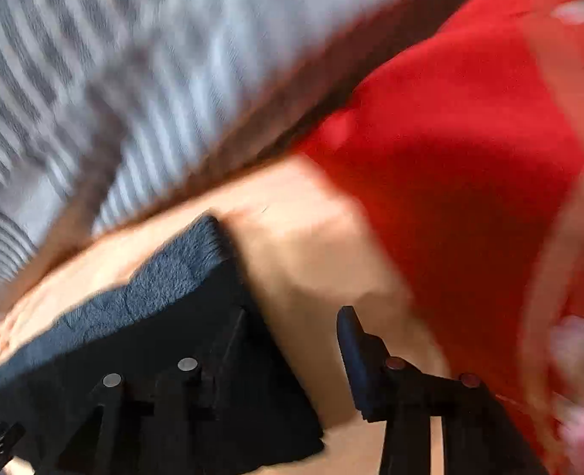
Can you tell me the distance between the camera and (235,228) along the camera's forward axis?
0.160 m

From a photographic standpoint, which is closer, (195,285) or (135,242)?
(195,285)

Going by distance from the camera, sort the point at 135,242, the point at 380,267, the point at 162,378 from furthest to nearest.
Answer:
1. the point at 135,242
2. the point at 380,267
3. the point at 162,378

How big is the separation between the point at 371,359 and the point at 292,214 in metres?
0.098

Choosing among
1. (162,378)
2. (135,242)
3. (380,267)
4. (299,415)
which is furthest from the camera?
(135,242)

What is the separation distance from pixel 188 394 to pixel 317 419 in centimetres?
8.7

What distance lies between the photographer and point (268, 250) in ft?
0.500

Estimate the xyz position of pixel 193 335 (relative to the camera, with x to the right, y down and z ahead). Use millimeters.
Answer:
(-56, 55, 133)

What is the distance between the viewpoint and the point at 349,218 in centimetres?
15.1

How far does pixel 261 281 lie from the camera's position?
0.485 feet

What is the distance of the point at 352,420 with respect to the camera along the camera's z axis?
0.375 feet

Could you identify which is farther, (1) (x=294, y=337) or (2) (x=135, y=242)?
(2) (x=135, y=242)

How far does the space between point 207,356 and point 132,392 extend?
30mm

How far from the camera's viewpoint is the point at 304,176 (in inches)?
6.43

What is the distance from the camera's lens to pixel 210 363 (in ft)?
0.257

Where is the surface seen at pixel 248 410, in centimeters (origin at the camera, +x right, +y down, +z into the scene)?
(-2.2, 8.8, 11.2)

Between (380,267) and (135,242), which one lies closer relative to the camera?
(380,267)

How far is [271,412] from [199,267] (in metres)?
0.092

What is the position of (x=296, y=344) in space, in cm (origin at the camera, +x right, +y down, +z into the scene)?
(0.3, 5.8, 13.4)

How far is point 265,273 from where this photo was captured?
0.149 metres

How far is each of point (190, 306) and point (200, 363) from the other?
0.071m

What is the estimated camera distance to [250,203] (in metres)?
0.163

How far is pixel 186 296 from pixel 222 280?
26mm
